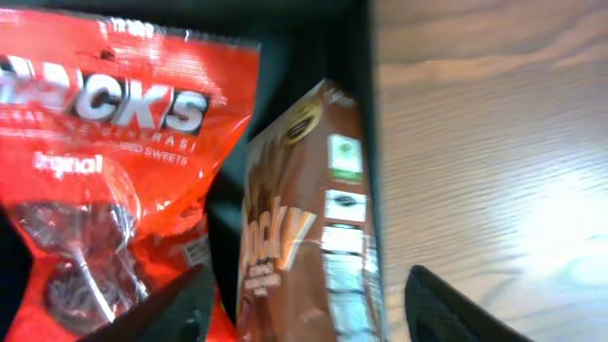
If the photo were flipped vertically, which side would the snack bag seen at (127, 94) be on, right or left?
left
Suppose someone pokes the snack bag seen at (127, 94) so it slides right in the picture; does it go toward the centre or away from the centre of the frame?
toward the centre
